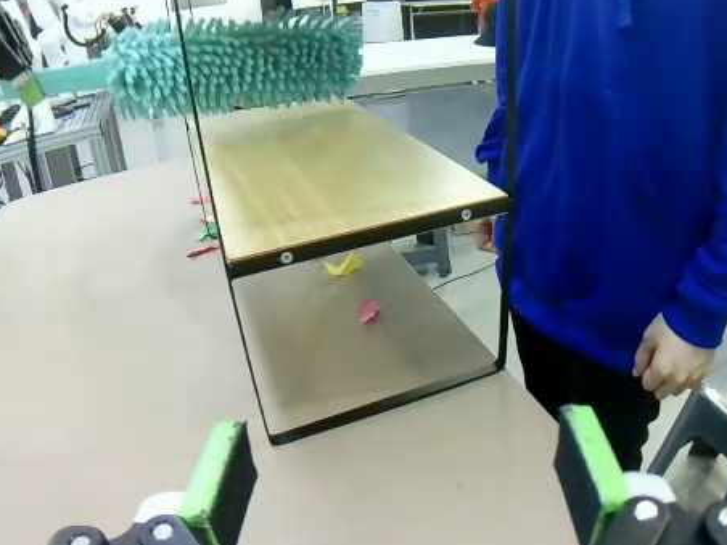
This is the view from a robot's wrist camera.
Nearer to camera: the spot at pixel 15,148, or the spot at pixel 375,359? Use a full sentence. Comparing the spot at pixel 15,148 with the spot at pixel 375,359, the nearer to the camera is the spot at pixel 375,359.
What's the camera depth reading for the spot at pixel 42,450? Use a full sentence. The distance from the camera to the spot at pixel 42,450 comes out to 0.43 m.
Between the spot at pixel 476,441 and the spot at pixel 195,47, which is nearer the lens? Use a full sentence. Comparing the spot at pixel 195,47 and the spot at pixel 476,441, the smaller distance from the camera belongs to the spot at pixel 476,441.
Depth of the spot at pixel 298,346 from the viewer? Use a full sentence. The spot at pixel 298,346 is at a depth of 0.55 m.
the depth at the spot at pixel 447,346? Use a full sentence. From the lens, the spot at pixel 447,346 is about 0.53 m away.
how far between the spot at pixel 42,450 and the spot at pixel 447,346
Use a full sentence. Measured in 3D, the distance from the spot at pixel 42,450 to the spot at pixel 447,346 is 0.38 m.
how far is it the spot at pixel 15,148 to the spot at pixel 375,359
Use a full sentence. The spot at pixel 15,148 and the spot at pixel 375,359 are 2.08 m apart.
